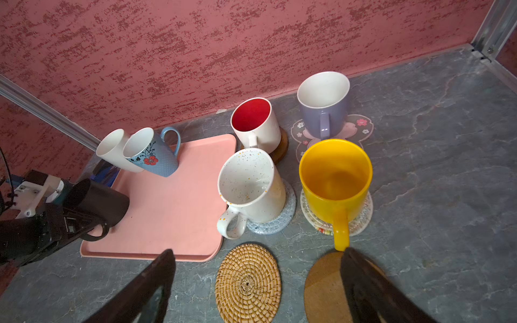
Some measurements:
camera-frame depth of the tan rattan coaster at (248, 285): 0.273 m
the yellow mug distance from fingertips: 0.141 m
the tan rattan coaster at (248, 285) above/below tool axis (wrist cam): 0.198 m down
